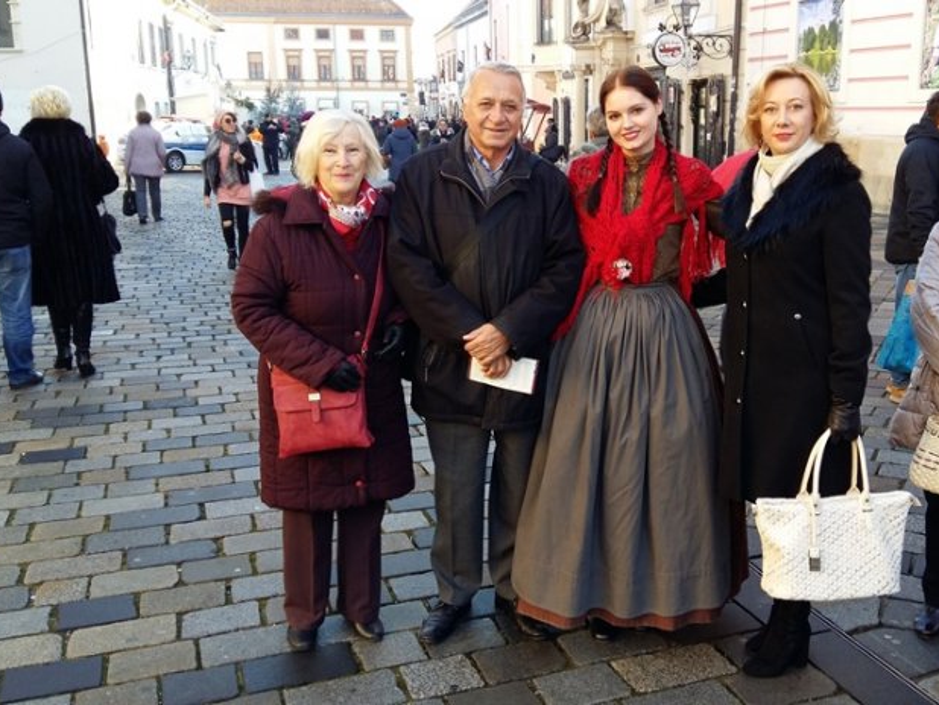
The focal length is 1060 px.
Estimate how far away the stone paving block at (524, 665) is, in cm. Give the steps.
Opposite edges: (478, 670), (561, 651)
Real span ≈ 28.5 cm
Span in the image = √((561 - 478)² + (670 - 651)²) = 85 px
Distance from the camera = focal length · real span / span in the image = 1060 · 28.5 / 85 = 355.4 cm
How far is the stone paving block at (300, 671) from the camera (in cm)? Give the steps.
Opposite edges: (242, 678), (356, 657)
Real span ≈ 37.7 cm
Span in the image = √((356 - 242)² + (678 - 657)²) = 116 px
Distance from the camera = focal length · real span / span in the image = 1060 · 37.7 / 116 = 344.5 cm
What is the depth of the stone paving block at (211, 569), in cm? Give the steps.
Opposite edges: (179, 574), (251, 564)
Real span ≈ 28.5 cm
Span in the image = √((251 - 179)² + (574 - 564)²) = 73 px
Distance from the camera = focal length · real span / span in the image = 1060 · 28.5 / 73 = 413.8 cm
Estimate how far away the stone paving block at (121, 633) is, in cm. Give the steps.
Opposite edges: (66, 645), (176, 627)
Real span ≈ 38.3 cm
Span in the image = √((176 - 66)² + (645 - 627)²) = 111 px
Distance from the camera = focal length · real span / span in the image = 1060 · 38.3 / 111 = 365.7 cm
